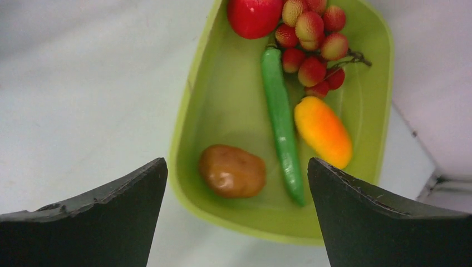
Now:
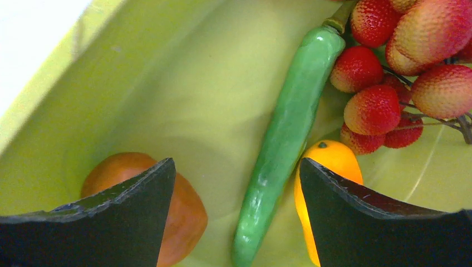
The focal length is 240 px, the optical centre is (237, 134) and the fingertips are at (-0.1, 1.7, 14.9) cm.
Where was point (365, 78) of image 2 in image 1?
[299, 60]
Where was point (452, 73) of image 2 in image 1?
[329, 38]
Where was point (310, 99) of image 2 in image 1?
[280, 83]
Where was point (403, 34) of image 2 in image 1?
[299, 33]
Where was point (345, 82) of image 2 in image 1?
[291, 67]
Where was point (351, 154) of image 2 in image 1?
[316, 98]
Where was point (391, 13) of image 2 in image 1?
[291, 29]
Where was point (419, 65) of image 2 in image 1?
[316, 42]
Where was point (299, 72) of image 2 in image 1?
[267, 73]
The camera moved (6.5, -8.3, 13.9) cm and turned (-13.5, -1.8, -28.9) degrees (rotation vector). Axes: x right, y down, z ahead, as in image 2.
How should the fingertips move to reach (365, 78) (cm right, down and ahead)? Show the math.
Same point in image 1: (299, 60)
Lens distortion: small
Corrected for the turn = (299, 60) rotated by (13.5, 1.8, 28.9) degrees = (359, 41)
Shift in y = 41 − 78 = -37 px
Pixels from centre = 41 − 134 = -93 px
Depth = (focal length × move down − pixels from centre × move ahead) / shift = (240 × (-8.3) − (-93) × 13.9) / (-37) = (-1992 − (-1292.7)) / (-37) = -699.3 / (-37) = 18.9 cm
Right of the camera = (x − centre x) × depth / focal length = (365 − 237) × 18.9 / 240 = 10.1 cm
Down from the camera = (y − centre y) × depth / focal length = (78 − 134) × 18.9 / 240 = -4.4 cm
Offset = (right, down, depth) − fingertips = (10.1, -4.4, 18.9) − (-0.1, 1.7, 14.9) = (10.2, -6.1, 4.0) cm
Between the fingers? no
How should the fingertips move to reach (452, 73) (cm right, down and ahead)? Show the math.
Same point in image 1: (329, 38)
Lens distortion: small
Corrected for the turn = (329, 38) rotated by (13.5, 1.8, 28.9) degrees = (402, 34)
Shift in x = 402 − 452 = -50 px
Pixels from centre = 402 − 237 = 165 px
Depth = (focal length × move right − pixels from centre × move ahead) / shift = (240 × 6.5 − 165 × 13.9) / (-50) = (1560 − 2293.5) / (-50) = -733.5 / (-50) = 14.7 cm
Right of the camera ≈ 13.3 cm
Down from the camera ≈ -3.8 cm
Offset = (right, down, depth) − fingertips = (13.3, -3.8, 14.7) − (-0.1, 1.7, 14.9) = (13.4, -5.5, -0.2) cm
Between the fingers? no
